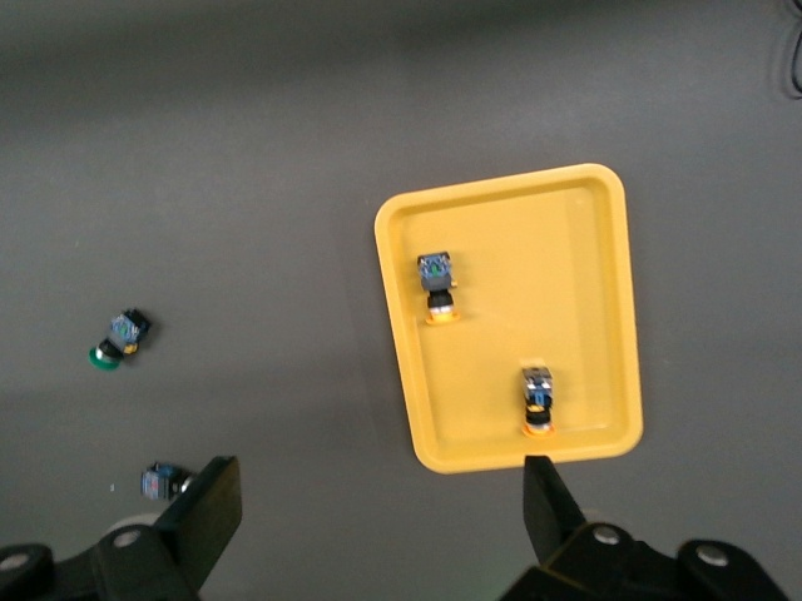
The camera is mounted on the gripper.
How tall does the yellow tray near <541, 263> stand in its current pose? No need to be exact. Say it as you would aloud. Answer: Three centimetres
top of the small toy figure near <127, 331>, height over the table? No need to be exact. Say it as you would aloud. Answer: Four centimetres
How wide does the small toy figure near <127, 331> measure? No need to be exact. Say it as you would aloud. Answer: Four centimetres
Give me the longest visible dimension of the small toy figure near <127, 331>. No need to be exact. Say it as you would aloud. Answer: Nine centimetres
